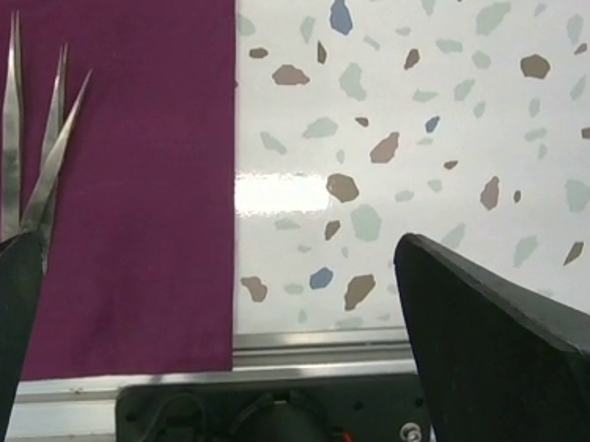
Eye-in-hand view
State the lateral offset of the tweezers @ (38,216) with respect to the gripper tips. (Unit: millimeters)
left: 102 mm

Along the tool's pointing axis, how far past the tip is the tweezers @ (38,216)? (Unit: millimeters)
121 mm

